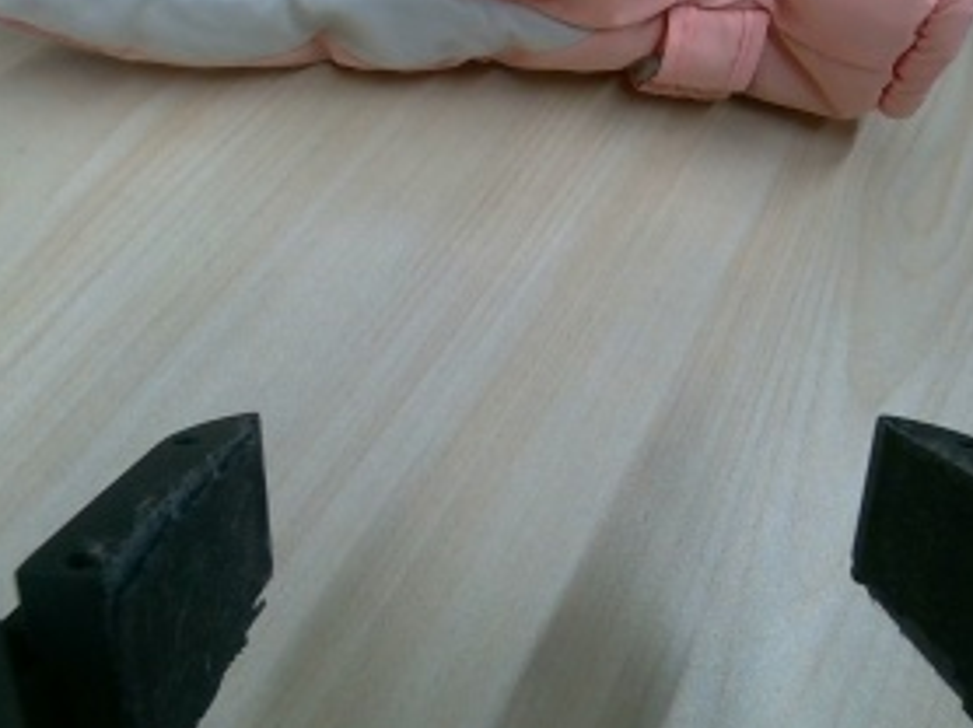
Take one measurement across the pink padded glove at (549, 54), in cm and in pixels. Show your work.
Physical size ≈ 16.7 cm
Opposite edges: (110, 54), (953, 54)
Apparent size = 953 - 110 = 843 px
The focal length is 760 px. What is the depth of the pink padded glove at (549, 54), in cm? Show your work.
Depth = focal length × physical size / apparent size = 760 × 16.7 / 843 = 15.1 cm
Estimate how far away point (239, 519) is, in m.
0.086
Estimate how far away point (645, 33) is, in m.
0.156
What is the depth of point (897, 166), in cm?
18.5
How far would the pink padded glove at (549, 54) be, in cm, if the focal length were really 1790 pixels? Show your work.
Depth = focal length × physical size / apparent size = 1790 × 16.7 / 843 = 35.5 cm
